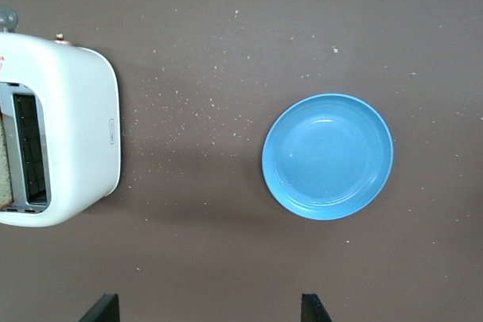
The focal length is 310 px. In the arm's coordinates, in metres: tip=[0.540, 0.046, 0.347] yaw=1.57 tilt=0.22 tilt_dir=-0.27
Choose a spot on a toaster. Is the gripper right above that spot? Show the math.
Toaster: pixel (78, 124)
Spot straight below the gripper: (237, 156)
Error right in the picture: about -0.182 m
Error up in the picture: about 0.070 m
Picture right, in the arm's axes = (cos(yaw), sin(yaw)) = (cos(1.57), sin(1.57)) = (0.001, 1.000)
Picture up, in the arm's axes = (-sin(yaw), cos(yaw)) = (-1.000, 0.001)
Move = error right * picture right + error up * picture up = -0.182 * (0.001, 1.000) + 0.070 * (-1.000, 0.001) = (-0.070, -0.182) m
Target = tip + move = (0.540, 0.046) + (-0.070, -0.182) = (0.470, -0.136) m
Distance to move = sqrt((-0.070)^2 + (-0.182)^2) = 0.195 m
Lined up (within 0.02 m)? 0.195 >= 0.02, so no
